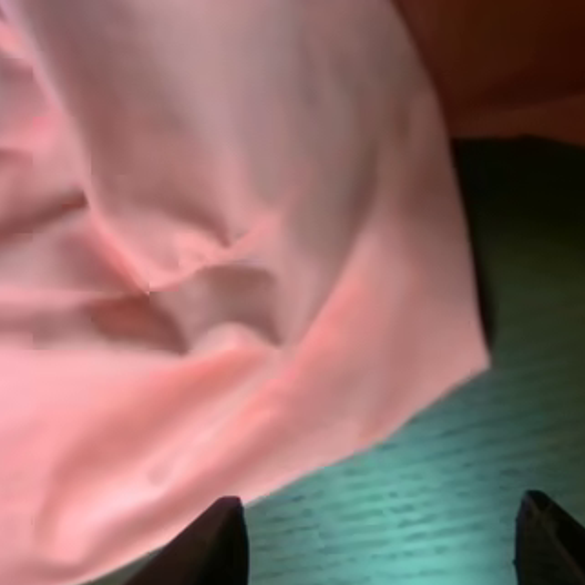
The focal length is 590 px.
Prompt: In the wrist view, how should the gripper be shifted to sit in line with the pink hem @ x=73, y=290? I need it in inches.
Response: Left by 3.6in / up by 0.3in.

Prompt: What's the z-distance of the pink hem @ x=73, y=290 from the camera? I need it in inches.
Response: About 6.9in.

